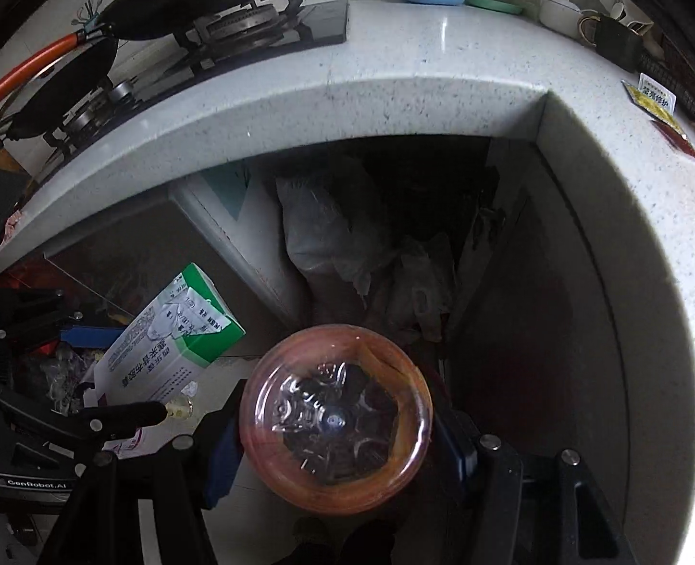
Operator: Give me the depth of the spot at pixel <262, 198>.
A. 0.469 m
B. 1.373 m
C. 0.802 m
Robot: A
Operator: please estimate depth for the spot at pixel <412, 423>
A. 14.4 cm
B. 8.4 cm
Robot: B
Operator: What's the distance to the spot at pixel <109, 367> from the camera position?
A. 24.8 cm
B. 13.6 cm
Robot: B
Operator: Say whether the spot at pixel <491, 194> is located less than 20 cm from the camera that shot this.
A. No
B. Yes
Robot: A
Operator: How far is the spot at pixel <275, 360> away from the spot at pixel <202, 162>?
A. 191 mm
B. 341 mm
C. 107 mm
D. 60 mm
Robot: A
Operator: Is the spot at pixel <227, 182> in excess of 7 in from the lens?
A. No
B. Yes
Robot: B
